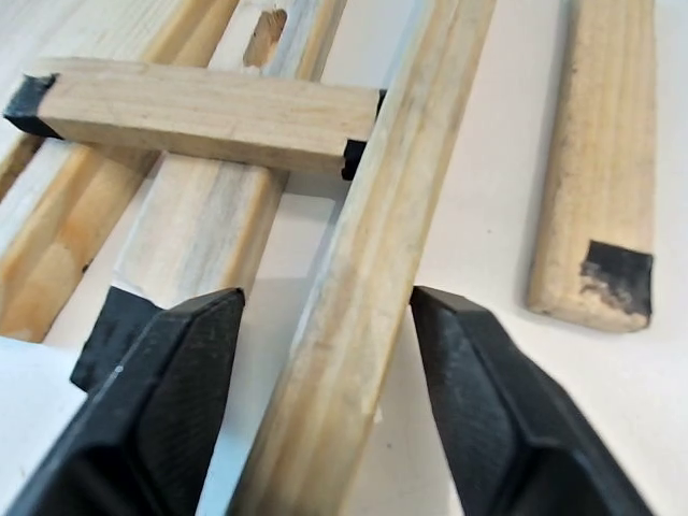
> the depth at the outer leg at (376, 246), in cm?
approximately 8.6 cm
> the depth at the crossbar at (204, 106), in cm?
approximately 10.6 cm
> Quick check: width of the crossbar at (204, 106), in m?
approximately 0.030 m
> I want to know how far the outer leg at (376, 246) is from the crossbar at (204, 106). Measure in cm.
approximately 7.3 cm
